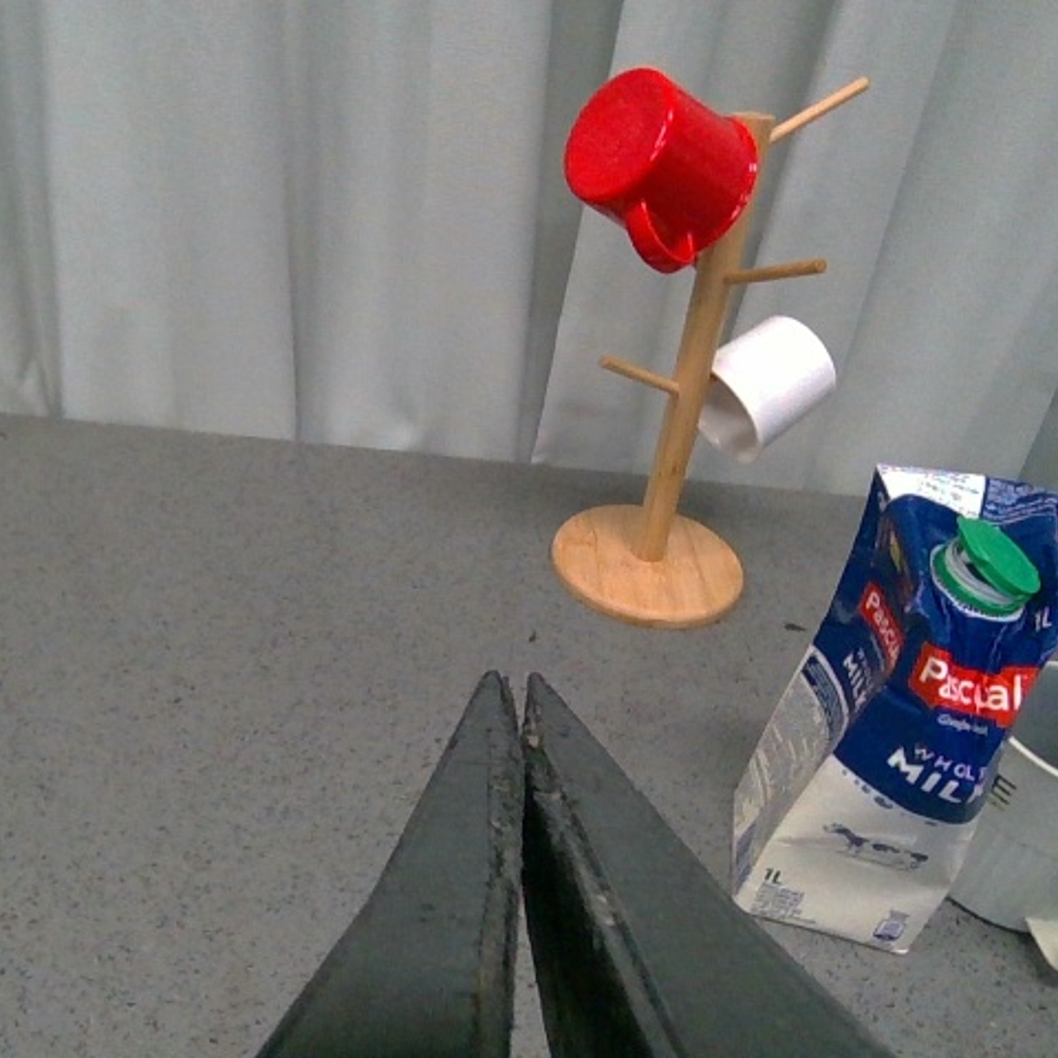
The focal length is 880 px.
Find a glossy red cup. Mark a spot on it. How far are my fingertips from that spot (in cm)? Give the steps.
Where the fingertips would meet: at (508, 702), depth: about 10.2 cm
Glossy red cup: at (653, 159), depth: about 39.6 cm
Forward = object depth - fingertip depth = 39.6 - 10.2 = 29.4 cm
Right of the fingertips: about 9.6 cm
Down from the fingertips: about -19.2 cm
Total distance = sqrt(forward^2 + right^2 + down^2) = sqrt(29.4^2 + 9.6^2 + (-19.2)^2) = 36.4 cm
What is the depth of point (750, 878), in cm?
38.2
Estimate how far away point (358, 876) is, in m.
0.395
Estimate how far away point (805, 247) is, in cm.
59.5
